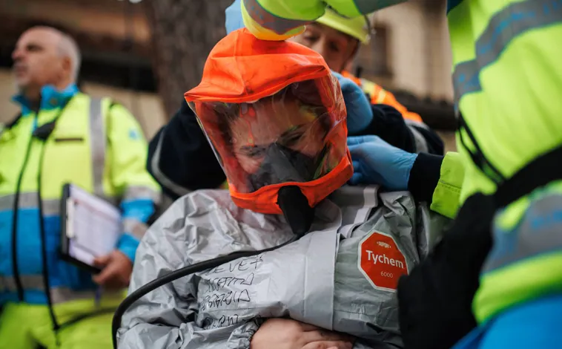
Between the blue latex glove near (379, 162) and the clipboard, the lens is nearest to the blue latex glove.
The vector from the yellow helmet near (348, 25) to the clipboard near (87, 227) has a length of 1.0 m.
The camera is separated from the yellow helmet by 2.6 m.
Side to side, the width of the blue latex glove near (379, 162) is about 0.1 m.
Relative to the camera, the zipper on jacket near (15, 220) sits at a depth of 2.8 m.
